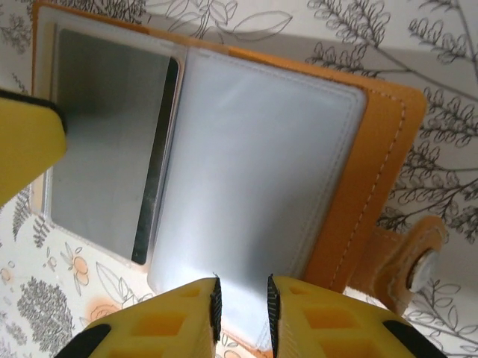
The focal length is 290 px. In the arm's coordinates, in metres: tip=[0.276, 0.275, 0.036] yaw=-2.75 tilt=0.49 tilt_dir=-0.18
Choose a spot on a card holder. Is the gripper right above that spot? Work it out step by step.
Card holder: at (381, 149)
Where the gripper would land: (250, 282)
Offset right in the picture ≈ 0.037 m
Offset up in the picture ≈ 0.044 m
Picture right, in the arm's axes = (cos(yaw), sin(yaw)) = (cos(-2.75), sin(-2.75)) = (-0.924, -0.382)
Picture up, in the arm's axes = (-sin(yaw), cos(yaw)) = (0.382, -0.924)
Move = offset right × picture right + offset up × picture up = 0.037 × (-0.924, -0.382) + 0.044 × (0.382, -0.924) = (-0.017, -0.055) m
Target = tip + move = (0.276, 0.275) + (-0.017, -0.055) = (0.259, 0.220) m
Distance to move = √((-0.017)² + (-0.055)²) = 0.058 m
Lined up (within 0.02 m)? 0.058 ≥ 0.02, so no
